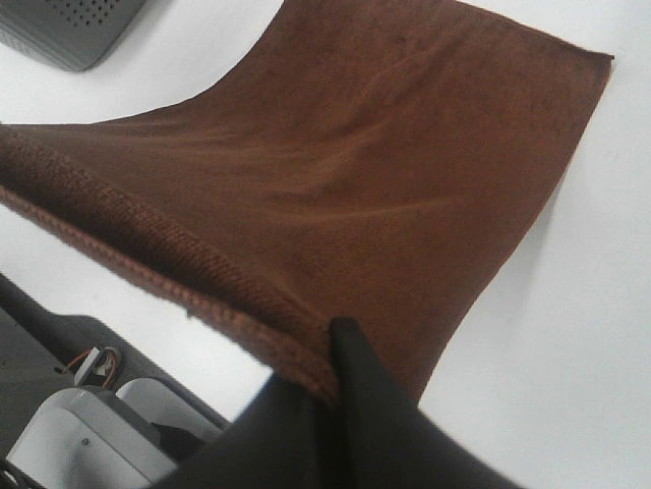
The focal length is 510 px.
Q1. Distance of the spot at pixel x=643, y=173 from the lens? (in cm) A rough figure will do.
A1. around 42 cm

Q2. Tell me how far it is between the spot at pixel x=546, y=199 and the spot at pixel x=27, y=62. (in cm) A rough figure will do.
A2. around 59 cm

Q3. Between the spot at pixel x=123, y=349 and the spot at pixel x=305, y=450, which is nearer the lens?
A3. the spot at pixel x=305, y=450

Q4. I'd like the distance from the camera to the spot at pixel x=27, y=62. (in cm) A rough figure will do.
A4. around 61 cm

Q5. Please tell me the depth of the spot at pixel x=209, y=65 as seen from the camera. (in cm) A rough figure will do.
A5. around 55 cm

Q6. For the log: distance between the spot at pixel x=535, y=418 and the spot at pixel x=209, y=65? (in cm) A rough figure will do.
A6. around 46 cm

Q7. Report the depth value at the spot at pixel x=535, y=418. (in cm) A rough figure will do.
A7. around 41 cm

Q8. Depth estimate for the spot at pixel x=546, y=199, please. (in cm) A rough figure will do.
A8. around 43 cm

